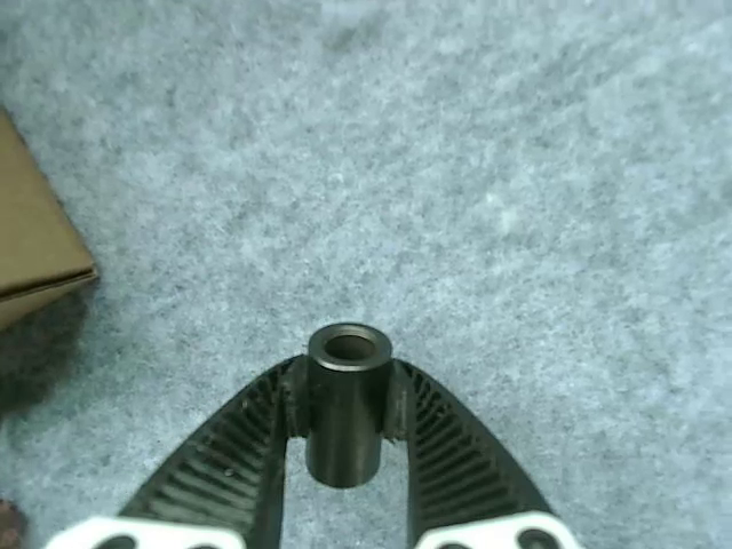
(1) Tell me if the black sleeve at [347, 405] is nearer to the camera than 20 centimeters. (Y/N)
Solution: Y
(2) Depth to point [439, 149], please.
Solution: around 13.6 centimeters
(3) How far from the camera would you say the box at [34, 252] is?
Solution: around 13.4 centimeters
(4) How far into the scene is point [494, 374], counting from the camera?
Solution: around 14.4 centimeters
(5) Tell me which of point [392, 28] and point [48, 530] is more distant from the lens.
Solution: point [48, 530]
